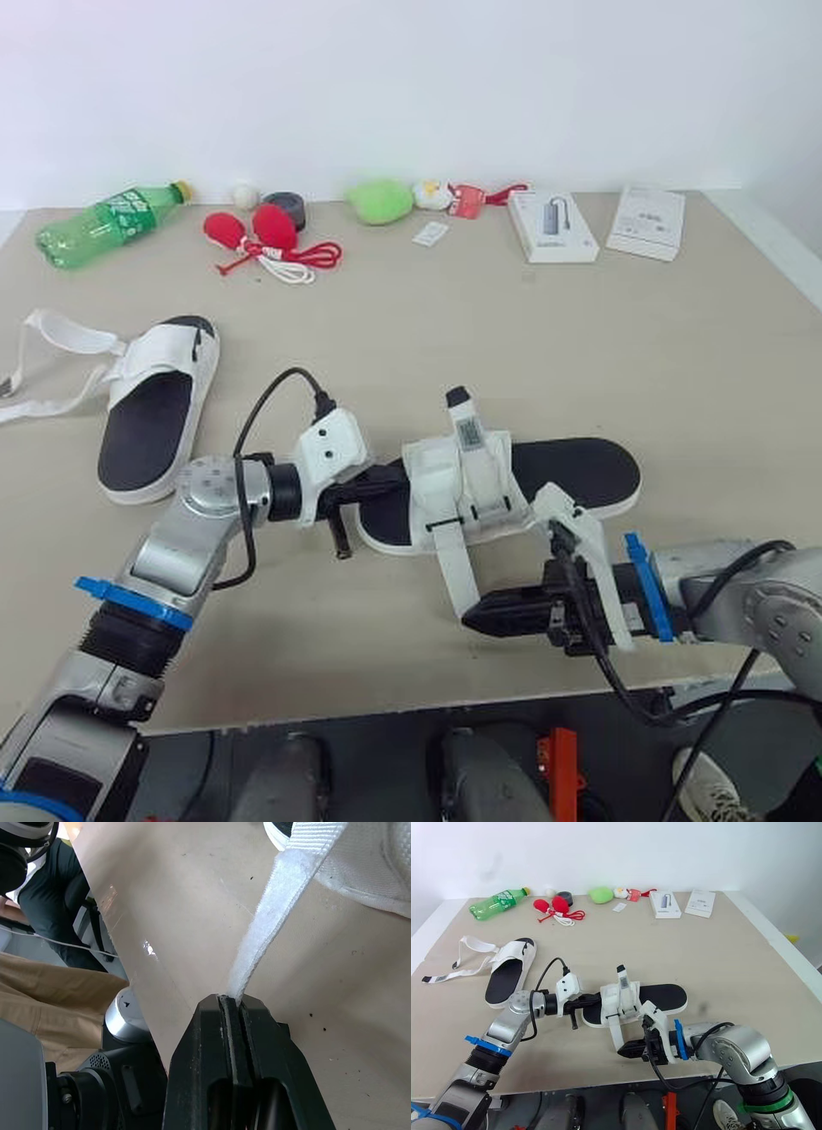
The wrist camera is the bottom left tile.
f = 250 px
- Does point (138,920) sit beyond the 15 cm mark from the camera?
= Yes
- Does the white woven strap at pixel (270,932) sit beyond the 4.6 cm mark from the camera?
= Yes
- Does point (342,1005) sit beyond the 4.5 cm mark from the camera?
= Yes
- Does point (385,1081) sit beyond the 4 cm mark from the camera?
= Yes
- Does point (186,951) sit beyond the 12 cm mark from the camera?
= Yes
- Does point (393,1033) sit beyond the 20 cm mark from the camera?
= No
